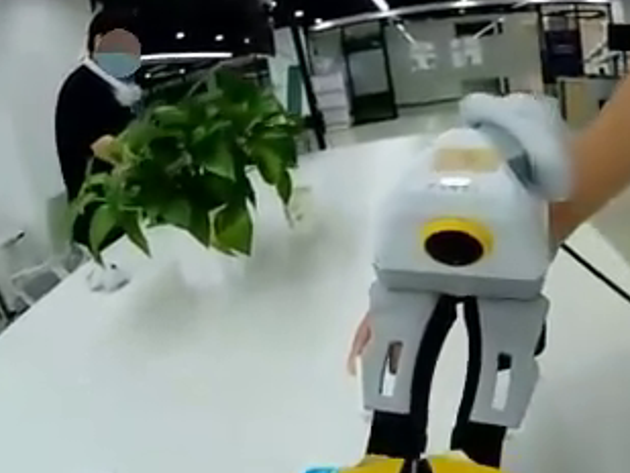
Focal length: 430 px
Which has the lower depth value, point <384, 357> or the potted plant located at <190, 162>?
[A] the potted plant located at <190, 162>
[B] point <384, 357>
B
